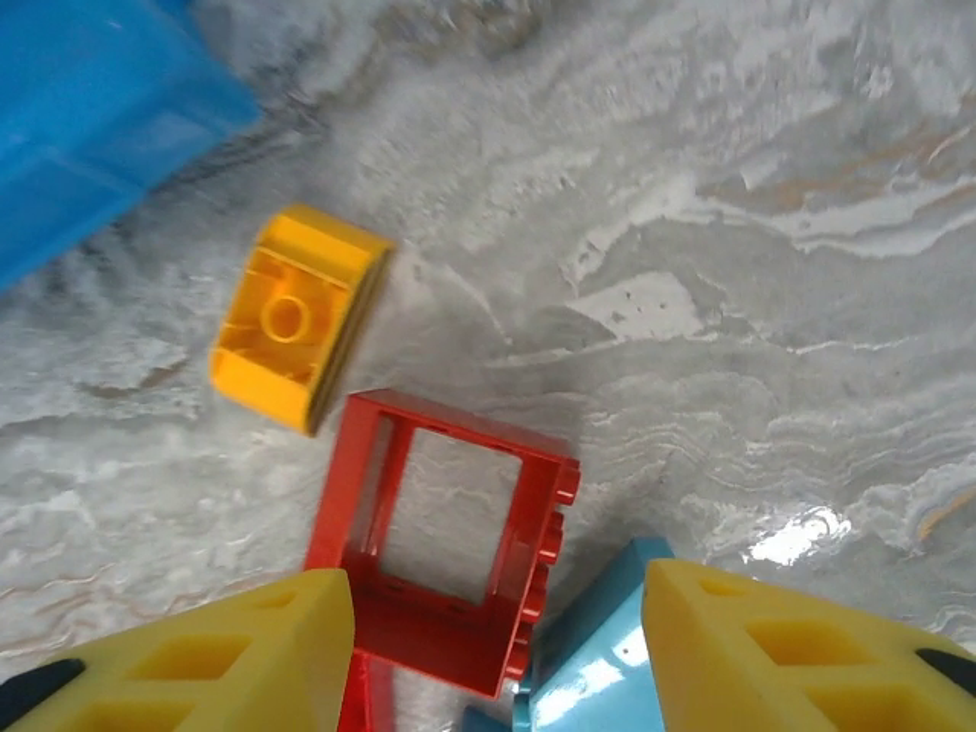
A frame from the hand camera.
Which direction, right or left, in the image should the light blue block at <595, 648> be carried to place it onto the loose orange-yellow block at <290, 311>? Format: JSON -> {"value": "left"}
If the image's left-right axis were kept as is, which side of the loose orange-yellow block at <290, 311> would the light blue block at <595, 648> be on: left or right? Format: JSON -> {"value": "right"}
